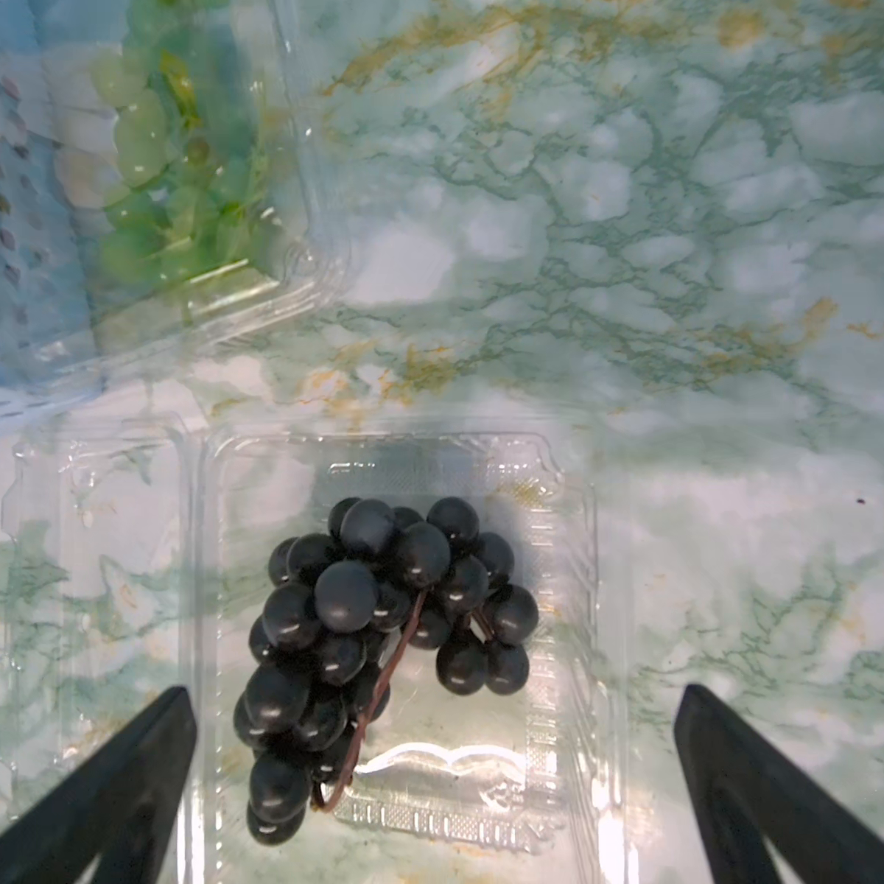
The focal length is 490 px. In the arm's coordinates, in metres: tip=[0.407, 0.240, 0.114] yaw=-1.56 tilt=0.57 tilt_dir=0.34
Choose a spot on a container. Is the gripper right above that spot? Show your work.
Container: pixel (499, 775)
Spot straight below the gripper: (466, 615)
Gap right in the image ≈ 0.008 m
Gap up in the image ≈ -0.063 m
Image right, in the arm's axes = (cos(yaw), sin(yaw)) = (cos(-1.56), sin(-1.56)) = (0.011, -1.000)
Image up, in the arm's axes = (-sin(yaw), cos(yaw)) = (1.000, 0.011)
Move = gap right * image right + gap up * image up = 0.008 * (0.011, -1.000) + (-0.063) * (1.000, 0.011) = (-0.063, -0.009) m
Goal = tip + move = (0.407, 0.240) + (-0.063, -0.009) = (0.344, 0.231) m
Length of the move = sqrt((-0.063)^2 + (-0.009)^2) = 0.064 m
Lined up (within 0.02 m)? 0.064 >= 0.02, so no
